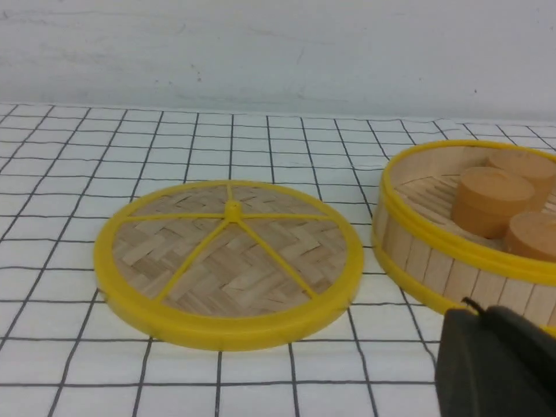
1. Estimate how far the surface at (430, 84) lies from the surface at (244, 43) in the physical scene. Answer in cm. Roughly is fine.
Approximately 28cm
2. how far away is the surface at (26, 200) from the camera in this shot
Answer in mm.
Approximately 504mm
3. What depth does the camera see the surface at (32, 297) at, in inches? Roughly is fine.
Approximately 15in
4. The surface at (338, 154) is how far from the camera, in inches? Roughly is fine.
Approximately 25in
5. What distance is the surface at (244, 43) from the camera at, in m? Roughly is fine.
Approximately 0.72m
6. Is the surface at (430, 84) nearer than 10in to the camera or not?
No
